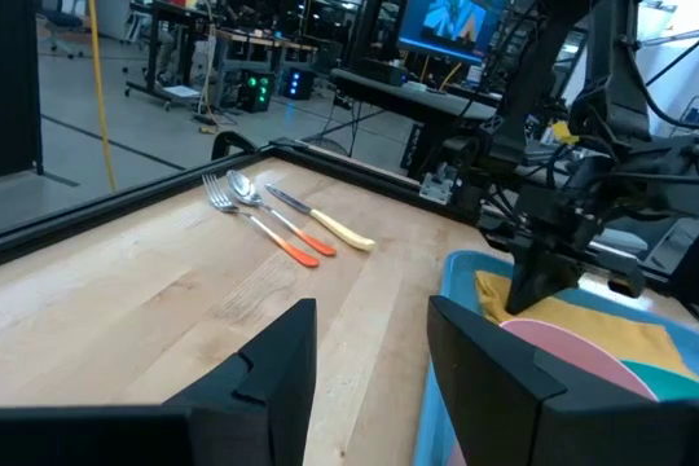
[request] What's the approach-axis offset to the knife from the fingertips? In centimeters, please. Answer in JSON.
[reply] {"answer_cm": 40.1}
